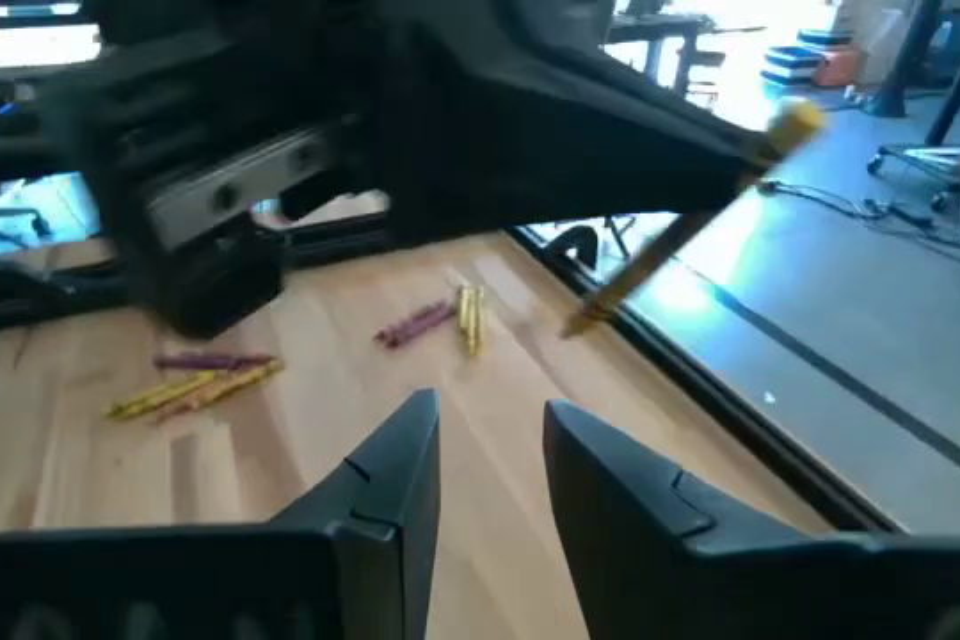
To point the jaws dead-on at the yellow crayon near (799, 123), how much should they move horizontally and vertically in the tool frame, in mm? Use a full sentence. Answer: The sideways and vertical offset from the gripper's axis to the yellow crayon near (799, 123) is 53 mm right and 52 mm up.
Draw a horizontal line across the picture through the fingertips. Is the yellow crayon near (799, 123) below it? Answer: No.
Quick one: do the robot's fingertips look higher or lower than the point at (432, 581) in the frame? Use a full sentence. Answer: In the frame, the robot's fingertips appear higher than the point at (432, 581).
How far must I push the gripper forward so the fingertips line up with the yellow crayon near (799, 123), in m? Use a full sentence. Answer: In the pointing direction, the distance still to close between the jaws and the yellow crayon near (799, 123) is 0.016 m.
